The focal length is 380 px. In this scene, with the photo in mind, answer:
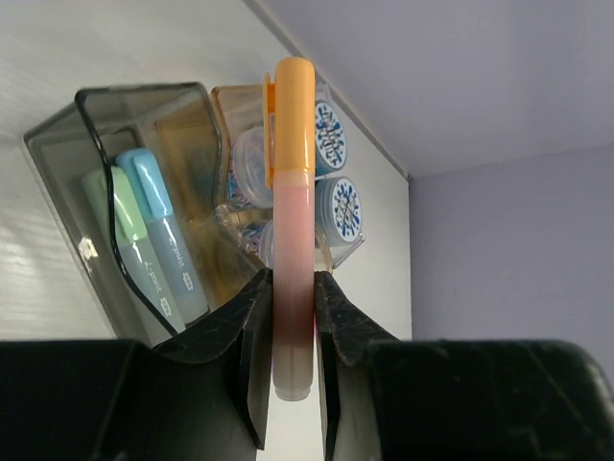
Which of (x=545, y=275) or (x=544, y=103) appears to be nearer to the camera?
(x=544, y=103)

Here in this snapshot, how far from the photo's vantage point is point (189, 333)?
0.08 meters

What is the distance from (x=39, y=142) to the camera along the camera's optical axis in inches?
7.72

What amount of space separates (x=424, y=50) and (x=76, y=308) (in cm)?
47.2

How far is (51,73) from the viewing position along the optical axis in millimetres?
209

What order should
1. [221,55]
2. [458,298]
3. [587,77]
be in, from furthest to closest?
[458,298] > [587,77] > [221,55]

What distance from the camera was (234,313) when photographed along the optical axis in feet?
0.32

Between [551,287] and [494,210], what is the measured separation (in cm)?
17.0

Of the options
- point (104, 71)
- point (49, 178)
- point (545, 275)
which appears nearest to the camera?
point (49, 178)

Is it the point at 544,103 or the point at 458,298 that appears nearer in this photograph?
the point at 544,103

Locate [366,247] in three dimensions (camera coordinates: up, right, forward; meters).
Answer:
(-0.017, 0.084, 0.552)

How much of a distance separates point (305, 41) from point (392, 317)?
0.42m

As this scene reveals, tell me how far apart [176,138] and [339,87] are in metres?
0.36

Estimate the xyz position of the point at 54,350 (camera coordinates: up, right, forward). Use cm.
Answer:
(-1.0, -2.3, 3.4)

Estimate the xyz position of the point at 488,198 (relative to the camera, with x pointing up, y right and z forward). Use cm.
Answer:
(7.4, 35.0, 73.0)

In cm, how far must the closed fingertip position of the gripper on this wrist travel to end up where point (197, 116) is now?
13.5

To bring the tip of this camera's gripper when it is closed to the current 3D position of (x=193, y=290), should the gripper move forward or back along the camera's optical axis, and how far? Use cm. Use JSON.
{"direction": "forward", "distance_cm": 10.4}

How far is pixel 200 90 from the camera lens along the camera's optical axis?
216 mm

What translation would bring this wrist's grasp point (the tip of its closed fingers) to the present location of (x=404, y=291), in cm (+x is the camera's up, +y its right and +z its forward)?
(-8.2, 17.4, 51.7)

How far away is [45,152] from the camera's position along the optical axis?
0.20 metres

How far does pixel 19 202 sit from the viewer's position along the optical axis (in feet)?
0.62

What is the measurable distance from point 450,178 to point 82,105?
741 mm

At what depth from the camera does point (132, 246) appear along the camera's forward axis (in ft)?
0.72

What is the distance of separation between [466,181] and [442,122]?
0.19m

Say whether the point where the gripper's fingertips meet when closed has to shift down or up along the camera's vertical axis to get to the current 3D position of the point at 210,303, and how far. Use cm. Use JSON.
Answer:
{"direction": "down", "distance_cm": 3.5}

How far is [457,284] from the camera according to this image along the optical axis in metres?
0.72
